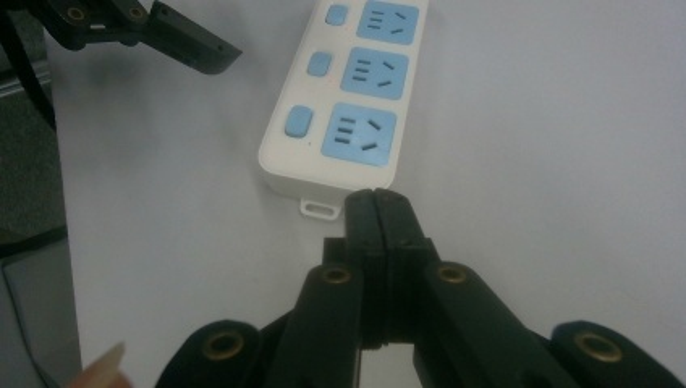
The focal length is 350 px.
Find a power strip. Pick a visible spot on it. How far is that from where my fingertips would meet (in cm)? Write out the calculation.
Where the fingertips would meet: at (369, 220), depth ≈ 11.2 cm
Power strip: at (329, 149), depth ≈ 17.9 cm
Ahead = object depth − fingertip depth = 17.9 − 11.2 = 6.7 cm
Right of the fingertips ≈ -1.5 cm
Down from the fingertips ≈ -3.1 cm
Distance = √(ahead² + right² + down²) = √(6.7² + (-1.5)² + (-3.1)²) = 7.5 cm
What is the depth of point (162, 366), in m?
0.166
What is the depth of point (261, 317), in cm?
17.4
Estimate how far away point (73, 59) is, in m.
0.241
